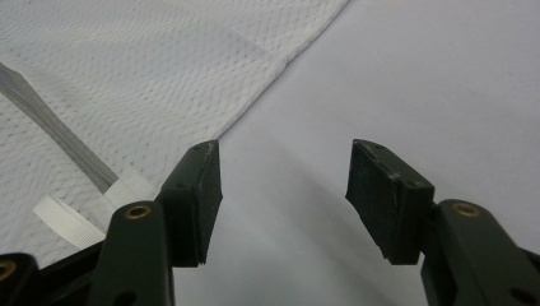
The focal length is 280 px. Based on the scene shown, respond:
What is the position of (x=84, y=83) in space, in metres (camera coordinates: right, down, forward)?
(-0.140, -0.053, 0.209)

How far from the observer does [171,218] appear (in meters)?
0.07

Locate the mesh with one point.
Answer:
(126,82)

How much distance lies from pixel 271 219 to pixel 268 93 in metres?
0.08

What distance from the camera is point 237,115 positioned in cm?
17.0

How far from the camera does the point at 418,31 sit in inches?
7.02

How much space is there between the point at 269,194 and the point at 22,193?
0.505 ft

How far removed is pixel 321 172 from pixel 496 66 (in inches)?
4.61

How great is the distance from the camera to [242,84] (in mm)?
182

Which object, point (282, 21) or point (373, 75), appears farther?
point (282, 21)

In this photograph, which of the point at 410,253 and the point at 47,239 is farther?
the point at 47,239

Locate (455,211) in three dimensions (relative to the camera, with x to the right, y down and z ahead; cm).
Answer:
(4.5, 1.4, 6.6)

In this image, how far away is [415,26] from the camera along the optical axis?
181 millimetres

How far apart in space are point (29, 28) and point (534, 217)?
15.46 inches

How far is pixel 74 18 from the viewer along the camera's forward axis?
0.26m

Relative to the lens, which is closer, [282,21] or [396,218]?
[396,218]

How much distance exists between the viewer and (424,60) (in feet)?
0.54

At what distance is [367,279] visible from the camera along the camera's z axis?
11.5 centimetres
